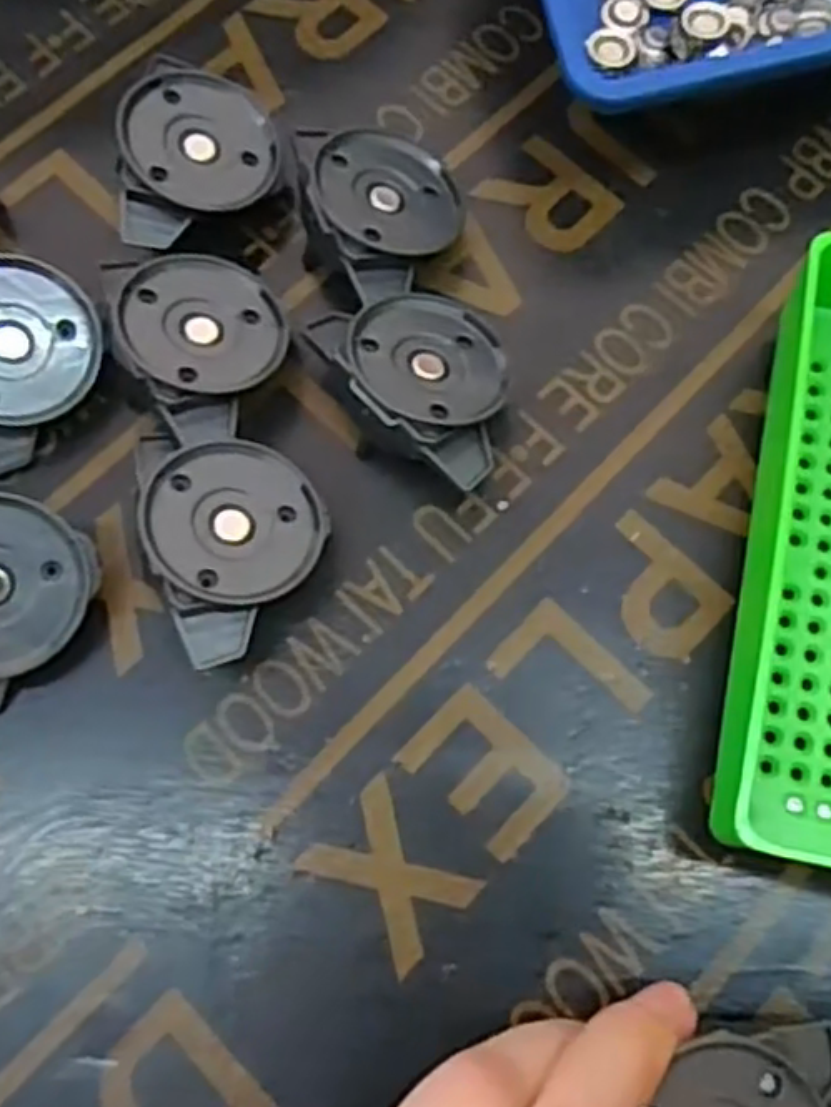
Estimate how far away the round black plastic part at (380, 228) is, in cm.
28.0
